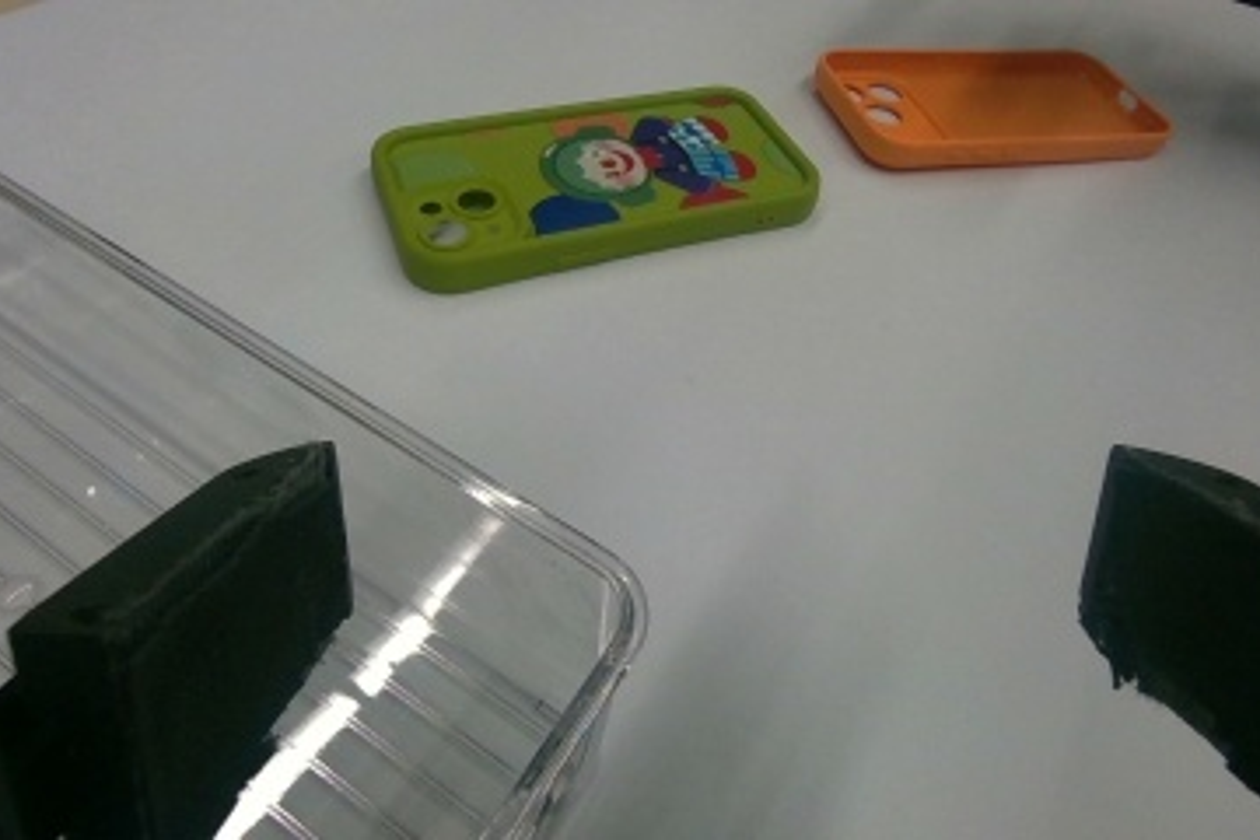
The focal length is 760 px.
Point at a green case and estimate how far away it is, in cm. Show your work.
Position in the image: (526, 194)
Opposite edges: (389, 215), (805, 158)
Span in pixels = √((805 − 389)² + (215 − 158)²) = 420 px
Real span ≈ 14.9 cm
Depth = focal length × real span ÷ span in pixels = 760 × 14.9 ÷ 420 = 27.0 cm
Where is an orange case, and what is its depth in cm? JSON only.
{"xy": [932, 106], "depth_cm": 33.5}
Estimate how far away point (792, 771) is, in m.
0.159
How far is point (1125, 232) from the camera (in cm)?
29.6
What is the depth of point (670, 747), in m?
0.159
